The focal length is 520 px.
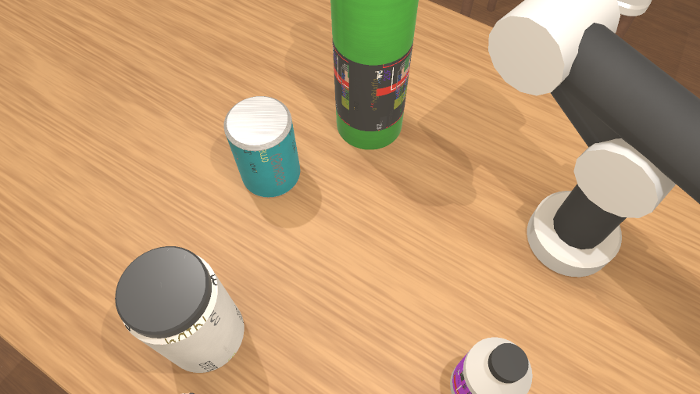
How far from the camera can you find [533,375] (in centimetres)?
53.3

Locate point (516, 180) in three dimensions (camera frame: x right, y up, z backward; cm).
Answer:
(20.9, 2.1, -64.8)

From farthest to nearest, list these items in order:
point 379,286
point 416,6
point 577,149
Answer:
1. point 577,149
2. point 379,286
3. point 416,6

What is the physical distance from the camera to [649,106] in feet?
1.272

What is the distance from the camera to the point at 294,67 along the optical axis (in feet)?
2.435

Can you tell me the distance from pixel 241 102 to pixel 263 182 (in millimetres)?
95

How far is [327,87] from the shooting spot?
0.724m

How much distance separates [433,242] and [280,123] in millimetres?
225

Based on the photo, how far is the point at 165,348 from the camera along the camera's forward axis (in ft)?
1.429

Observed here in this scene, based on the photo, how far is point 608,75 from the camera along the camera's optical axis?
399mm

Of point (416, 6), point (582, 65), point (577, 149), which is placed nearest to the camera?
point (582, 65)

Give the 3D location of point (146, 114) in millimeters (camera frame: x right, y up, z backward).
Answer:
(-277, 112, -702)

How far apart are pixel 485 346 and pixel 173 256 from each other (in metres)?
0.282

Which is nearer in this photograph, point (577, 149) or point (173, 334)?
point (173, 334)

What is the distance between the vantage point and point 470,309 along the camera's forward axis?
56.8 cm

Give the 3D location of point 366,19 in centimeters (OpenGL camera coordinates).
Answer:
(1.5, 16.7, -48.5)

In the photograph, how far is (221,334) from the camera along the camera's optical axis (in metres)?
0.478

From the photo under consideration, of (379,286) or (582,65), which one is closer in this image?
(582,65)

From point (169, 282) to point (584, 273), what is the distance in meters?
0.434

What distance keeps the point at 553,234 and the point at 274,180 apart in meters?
0.321

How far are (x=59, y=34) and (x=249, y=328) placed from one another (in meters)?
0.555

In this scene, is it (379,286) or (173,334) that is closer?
(173,334)

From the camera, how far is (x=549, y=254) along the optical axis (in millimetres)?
567
